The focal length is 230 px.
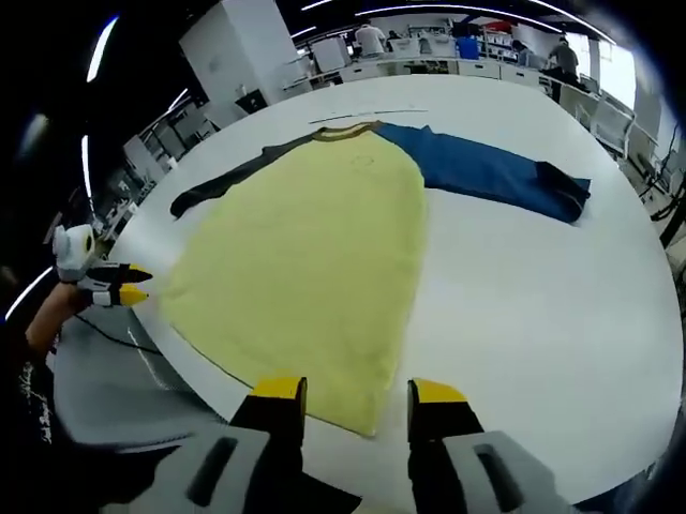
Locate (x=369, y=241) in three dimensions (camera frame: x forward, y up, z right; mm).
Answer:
(203, 30, 14)

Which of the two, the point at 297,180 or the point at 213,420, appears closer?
the point at 213,420

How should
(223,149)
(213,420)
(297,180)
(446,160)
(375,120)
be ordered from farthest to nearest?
1. (223,149)
2. (375,120)
3. (297,180)
4. (446,160)
5. (213,420)

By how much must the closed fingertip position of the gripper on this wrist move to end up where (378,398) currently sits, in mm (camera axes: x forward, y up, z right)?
(4, -26, 5)

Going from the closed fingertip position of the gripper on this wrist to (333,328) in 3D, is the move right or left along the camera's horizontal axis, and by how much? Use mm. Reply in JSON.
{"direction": "left", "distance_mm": 27}

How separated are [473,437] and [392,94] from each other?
0.712 meters

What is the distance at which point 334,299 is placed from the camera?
0.181 m

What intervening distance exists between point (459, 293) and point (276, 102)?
3004mm

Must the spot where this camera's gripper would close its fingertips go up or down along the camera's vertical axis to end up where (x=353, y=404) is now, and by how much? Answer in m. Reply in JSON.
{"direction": "down", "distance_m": 0.031}

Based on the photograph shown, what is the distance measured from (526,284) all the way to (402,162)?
0.202 m

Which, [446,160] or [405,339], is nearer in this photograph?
[405,339]

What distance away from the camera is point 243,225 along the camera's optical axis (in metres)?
0.282

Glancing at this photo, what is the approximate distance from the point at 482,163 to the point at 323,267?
9.17 inches

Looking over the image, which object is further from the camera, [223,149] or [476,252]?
[223,149]

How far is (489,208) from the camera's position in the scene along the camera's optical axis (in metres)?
0.189

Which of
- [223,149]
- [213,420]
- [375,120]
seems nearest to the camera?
[213,420]

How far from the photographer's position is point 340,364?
0.496 feet

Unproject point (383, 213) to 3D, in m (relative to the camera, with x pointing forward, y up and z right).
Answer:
(0.217, 0.061, 0.029)

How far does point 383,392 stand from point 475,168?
25.7 cm

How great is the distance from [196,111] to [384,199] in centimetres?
675.6

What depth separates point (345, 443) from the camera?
0.393 ft

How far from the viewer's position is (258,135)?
0.577 meters

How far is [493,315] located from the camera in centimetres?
13.8

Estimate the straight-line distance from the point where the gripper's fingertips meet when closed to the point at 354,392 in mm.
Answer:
28

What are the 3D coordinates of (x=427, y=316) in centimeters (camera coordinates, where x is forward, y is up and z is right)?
(15.3, -3.0, 5.2)

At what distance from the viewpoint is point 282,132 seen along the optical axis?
0.503 meters

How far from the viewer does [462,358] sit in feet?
0.429
